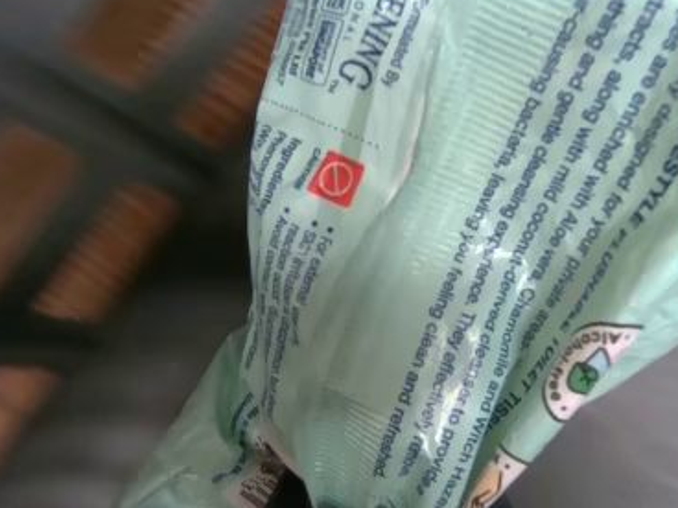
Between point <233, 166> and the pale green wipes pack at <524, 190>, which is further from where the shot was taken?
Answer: Point <233, 166>
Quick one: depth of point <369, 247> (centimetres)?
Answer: 7.7 cm
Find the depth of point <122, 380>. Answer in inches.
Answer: 4.5 in
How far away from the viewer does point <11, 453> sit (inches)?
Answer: 4.3 in
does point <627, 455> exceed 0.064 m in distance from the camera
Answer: Yes
